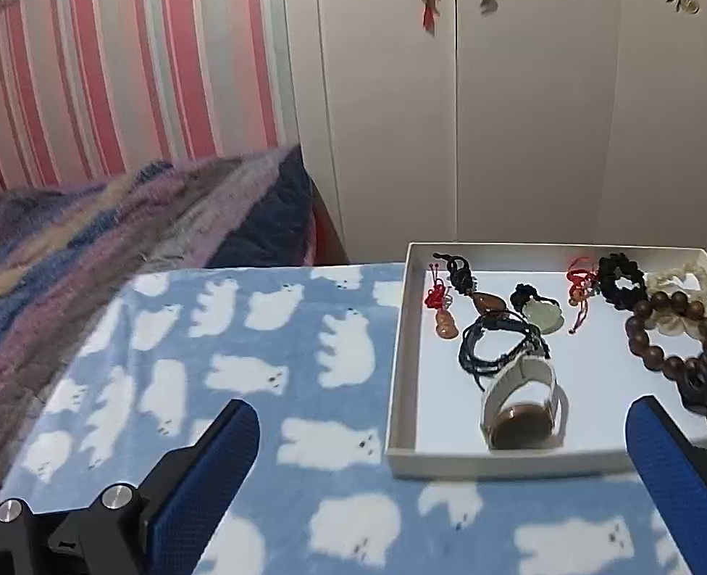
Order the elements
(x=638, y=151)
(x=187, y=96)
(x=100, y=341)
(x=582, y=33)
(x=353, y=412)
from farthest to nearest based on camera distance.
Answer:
(x=187, y=96) > (x=638, y=151) > (x=582, y=33) > (x=100, y=341) > (x=353, y=412)

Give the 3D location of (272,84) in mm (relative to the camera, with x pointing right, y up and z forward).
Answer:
(-344, 778, 1605)

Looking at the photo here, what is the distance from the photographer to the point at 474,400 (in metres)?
0.326

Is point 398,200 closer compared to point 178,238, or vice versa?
point 178,238

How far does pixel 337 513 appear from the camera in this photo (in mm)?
269

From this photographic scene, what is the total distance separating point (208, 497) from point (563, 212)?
1210 millimetres

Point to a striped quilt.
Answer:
(42, 280)

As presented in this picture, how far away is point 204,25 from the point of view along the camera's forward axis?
1.494 metres

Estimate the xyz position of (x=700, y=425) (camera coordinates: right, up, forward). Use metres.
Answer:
(0.264, -0.113, 0.259)

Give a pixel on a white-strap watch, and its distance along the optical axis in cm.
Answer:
(524,407), 26.5 cm

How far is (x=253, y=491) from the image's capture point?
28.6 centimetres

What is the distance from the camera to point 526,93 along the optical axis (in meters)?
0.940

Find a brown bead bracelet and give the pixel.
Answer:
(665, 341)

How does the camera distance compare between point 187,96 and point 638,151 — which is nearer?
point 638,151

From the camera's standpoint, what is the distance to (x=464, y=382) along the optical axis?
0.341 metres

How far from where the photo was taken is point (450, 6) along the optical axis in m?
0.846

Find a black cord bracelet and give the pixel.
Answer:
[498,349]

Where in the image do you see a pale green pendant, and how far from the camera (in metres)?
(542, 312), 0.376 metres

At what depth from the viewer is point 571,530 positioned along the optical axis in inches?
9.04

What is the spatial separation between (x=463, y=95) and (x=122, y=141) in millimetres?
1628

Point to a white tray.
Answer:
[402, 396]

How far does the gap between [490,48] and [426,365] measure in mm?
847

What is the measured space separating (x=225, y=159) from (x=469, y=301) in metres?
1.338
